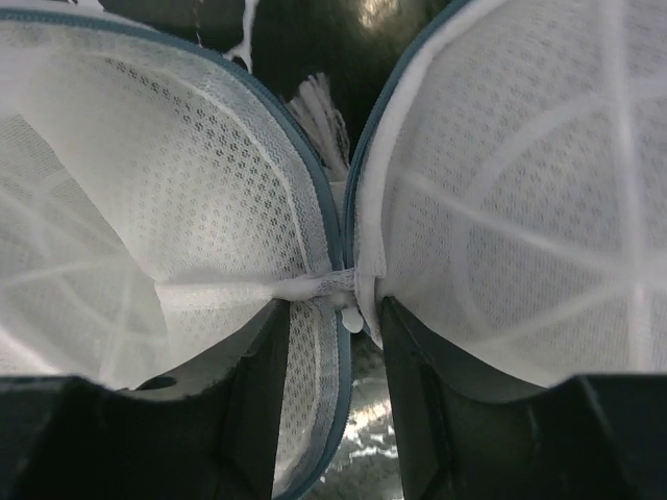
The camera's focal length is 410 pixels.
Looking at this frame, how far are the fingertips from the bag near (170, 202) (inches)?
3
